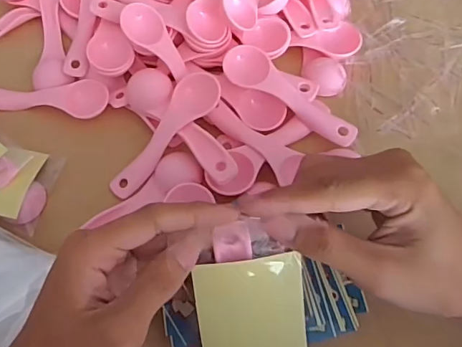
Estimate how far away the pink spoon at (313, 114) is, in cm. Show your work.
Edge pixels: (227, 52), (355, 138)
True size across the view ≈ 11.8 cm
Apparent size = √((355 − 227)² + (138 − 52)²) = 154 px
Focal length ≈ 440 px
Depth = focal length × true size ÷ apparent size = 440 × 11.8 ÷ 154 = 33.7 cm
